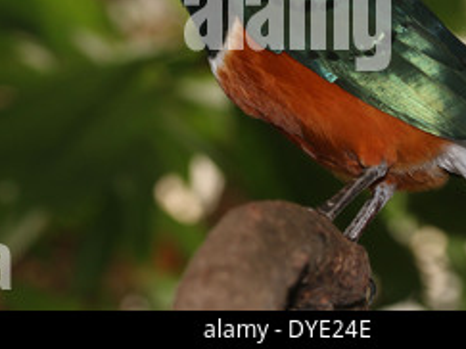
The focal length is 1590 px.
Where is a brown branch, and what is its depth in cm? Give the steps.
Position in the image: (275, 263)
Endpoints: (188, 265), (367, 261)
Span in pixels = sqrt((367 - 188)^2 + (265 - 261)^2) = 179 px
Actual span ≈ 4.8 cm
Depth = focal length * actual span / span in pixels = 1590 * 4.8 / 179 = 42.6 cm
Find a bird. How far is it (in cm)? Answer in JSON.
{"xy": [330, 83], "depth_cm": 48.9}
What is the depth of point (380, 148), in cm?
49.2
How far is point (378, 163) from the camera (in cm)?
49.5
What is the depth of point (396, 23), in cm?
45.0
